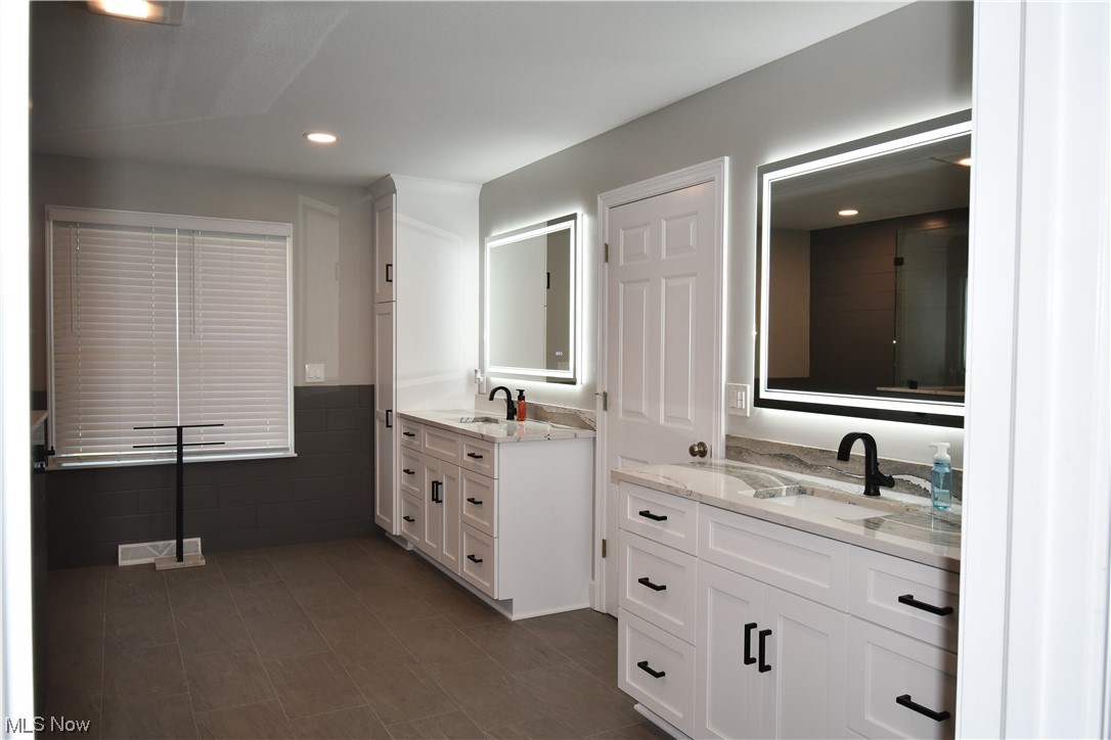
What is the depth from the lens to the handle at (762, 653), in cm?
216.6
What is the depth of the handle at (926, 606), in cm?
174.7
